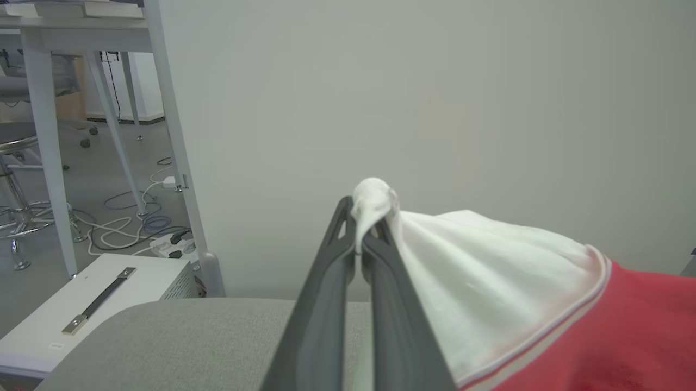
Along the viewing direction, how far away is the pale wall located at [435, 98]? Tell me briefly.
Maybe 454 millimetres.
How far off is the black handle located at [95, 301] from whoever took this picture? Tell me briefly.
The depth is 594 millimetres.
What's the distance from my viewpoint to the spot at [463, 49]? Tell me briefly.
Maybe 421 millimetres.
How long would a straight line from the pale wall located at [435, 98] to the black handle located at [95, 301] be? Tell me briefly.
Around 872 millimetres, point to point.
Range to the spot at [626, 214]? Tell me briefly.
It's about 530 millimetres away.
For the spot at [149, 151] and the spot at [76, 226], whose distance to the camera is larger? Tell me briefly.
My answer is the spot at [149, 151].
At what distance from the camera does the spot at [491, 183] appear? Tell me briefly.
Roughly 518 millimetres from the viewpoint.
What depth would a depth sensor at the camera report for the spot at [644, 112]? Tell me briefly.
The spot at [644, 112] sits about 439 millimetres away.
